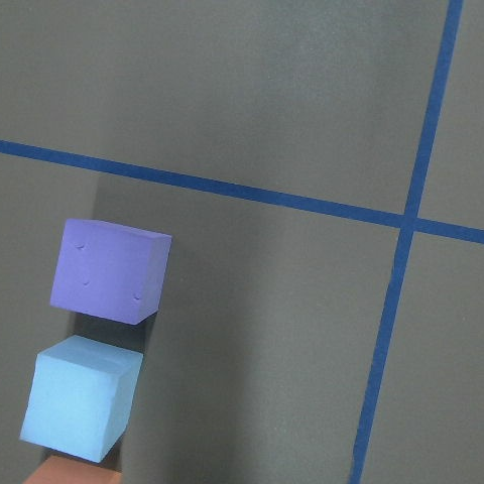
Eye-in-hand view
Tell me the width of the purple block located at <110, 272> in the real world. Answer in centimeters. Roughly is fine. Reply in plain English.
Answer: Roughly 8cm.
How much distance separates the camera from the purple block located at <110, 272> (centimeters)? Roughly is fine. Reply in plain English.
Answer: Depth: 31cm.
